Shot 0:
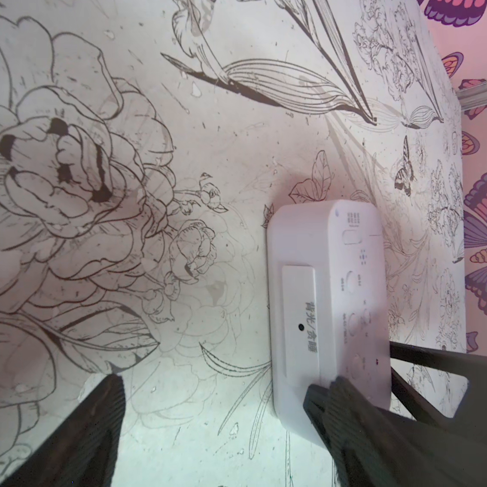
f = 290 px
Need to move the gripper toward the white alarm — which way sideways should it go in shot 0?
right
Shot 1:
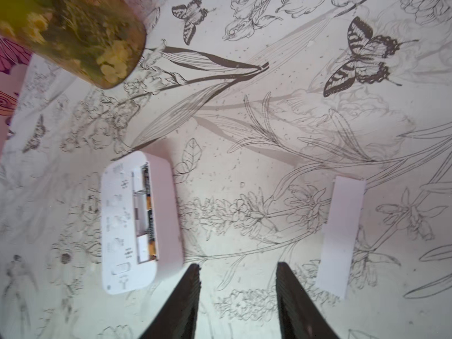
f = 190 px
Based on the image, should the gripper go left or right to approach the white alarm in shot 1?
left
